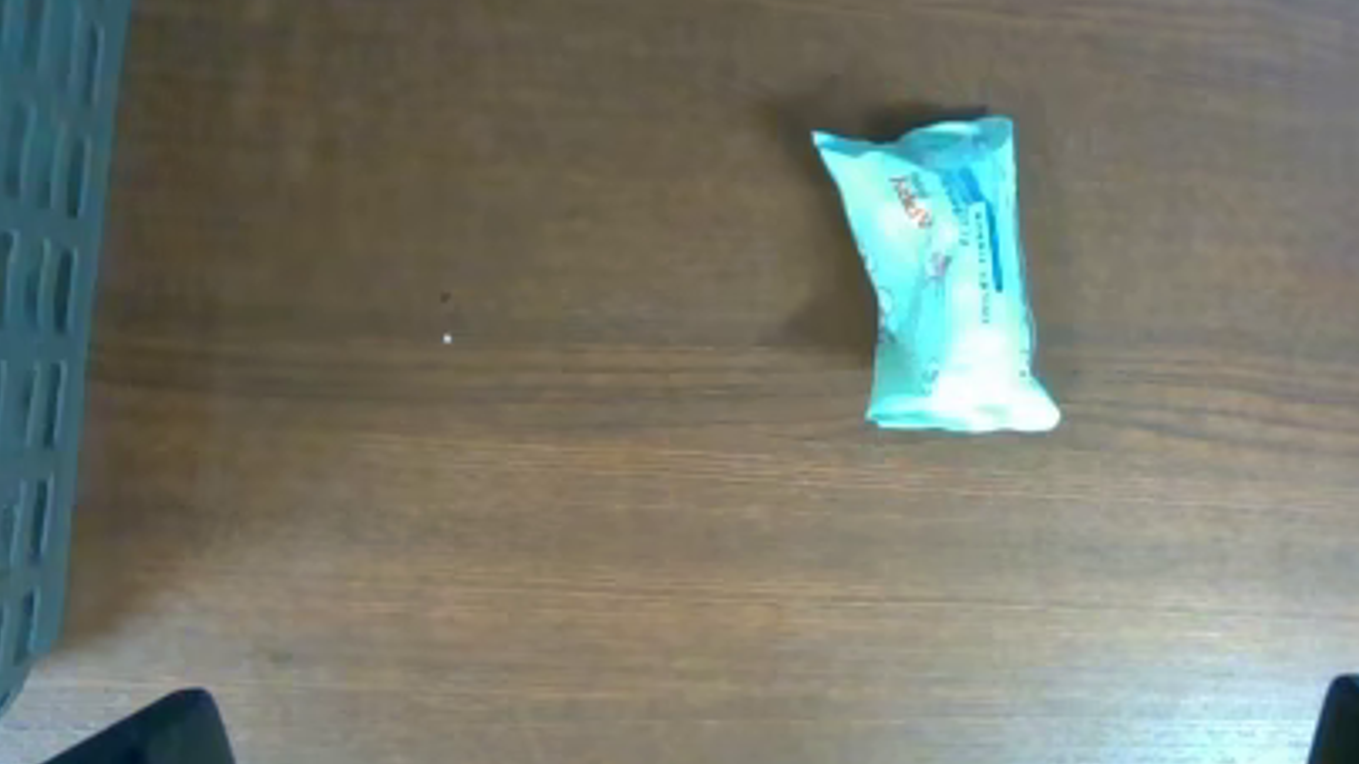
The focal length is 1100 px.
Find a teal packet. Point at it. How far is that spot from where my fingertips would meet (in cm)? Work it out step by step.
Where the fingertips would meet: pixel (772, 746), depth ≈ 9.5 cm
Teal packet: pixel (923, 186), depth ≈ 39.9 cm
Forward = object depth - fingertip depth = 39.9 - 9.5 = 30.4 cm
Right of the fingertips ≈ 5.2 cm
Down from the fingertips ≈ -9.7 cm
Total distance = √(forward² + right² + down²) = √(30.4² + 5.2² + (-9.7)²) = 32.3 cm
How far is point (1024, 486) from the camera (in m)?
0.442
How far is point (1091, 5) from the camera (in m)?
0.455
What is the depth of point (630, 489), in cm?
42.1
